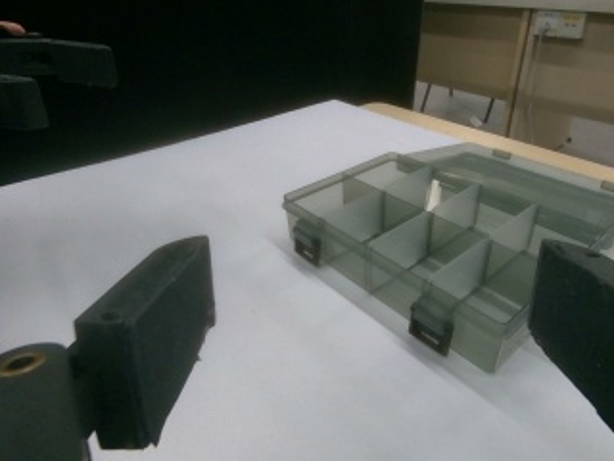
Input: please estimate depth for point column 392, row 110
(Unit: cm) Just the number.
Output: 70.7
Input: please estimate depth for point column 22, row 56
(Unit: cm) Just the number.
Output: 27.2
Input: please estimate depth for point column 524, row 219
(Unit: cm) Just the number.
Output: 28.7
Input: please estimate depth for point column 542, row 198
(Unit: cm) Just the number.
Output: 37.6
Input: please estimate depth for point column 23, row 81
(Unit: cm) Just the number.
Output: 20.1
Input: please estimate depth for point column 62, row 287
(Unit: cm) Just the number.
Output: 32.4
